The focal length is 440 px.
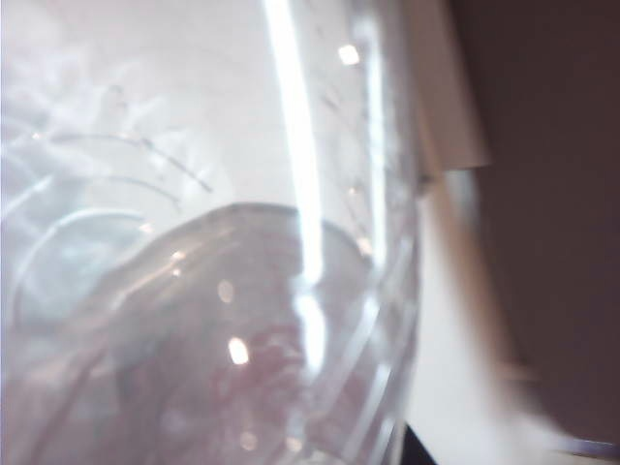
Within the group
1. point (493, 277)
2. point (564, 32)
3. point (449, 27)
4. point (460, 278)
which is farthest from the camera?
point (493, 277)

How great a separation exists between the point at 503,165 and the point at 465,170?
49mm

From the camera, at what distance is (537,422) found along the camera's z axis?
0.657m

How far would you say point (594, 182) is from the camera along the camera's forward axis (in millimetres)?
459

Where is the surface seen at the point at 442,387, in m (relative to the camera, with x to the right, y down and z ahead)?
(0.122, 0.150, 0.427)

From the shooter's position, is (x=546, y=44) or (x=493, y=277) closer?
(x=546, y=44)

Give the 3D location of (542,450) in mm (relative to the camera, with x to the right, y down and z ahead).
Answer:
(340, 329, 660)

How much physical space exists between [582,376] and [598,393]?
0.030 metres

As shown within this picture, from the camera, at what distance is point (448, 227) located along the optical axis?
50.3cm

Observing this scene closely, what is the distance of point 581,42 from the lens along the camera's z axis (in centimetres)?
41.5

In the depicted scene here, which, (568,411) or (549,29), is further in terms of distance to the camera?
(568,411)

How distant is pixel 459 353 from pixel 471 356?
3.5 cm

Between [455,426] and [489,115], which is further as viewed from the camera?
[489,115]

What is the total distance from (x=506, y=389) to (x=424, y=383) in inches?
9.29

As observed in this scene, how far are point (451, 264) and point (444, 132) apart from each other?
153mm

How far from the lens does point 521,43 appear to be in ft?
1.463

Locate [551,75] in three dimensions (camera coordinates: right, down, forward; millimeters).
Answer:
(236, -156, 442)

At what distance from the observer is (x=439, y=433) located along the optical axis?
405 mm

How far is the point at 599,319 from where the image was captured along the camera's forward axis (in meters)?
0.523

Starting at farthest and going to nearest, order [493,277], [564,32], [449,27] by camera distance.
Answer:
[493,277]
[449,27]
[564,32]

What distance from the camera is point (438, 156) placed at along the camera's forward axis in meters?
0.516

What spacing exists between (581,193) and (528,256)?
0.104 metres

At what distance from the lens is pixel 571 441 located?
2.221 feet
